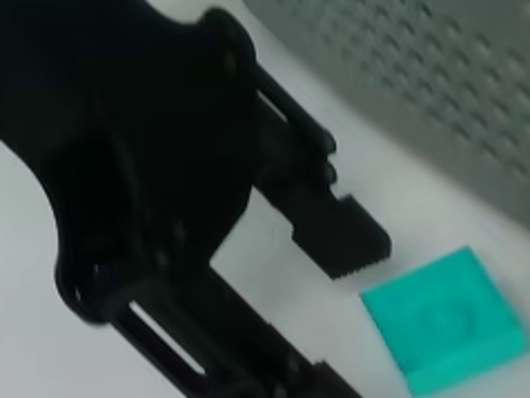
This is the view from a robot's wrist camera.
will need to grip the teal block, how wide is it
3.1 cm

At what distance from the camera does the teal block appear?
33.4 cm

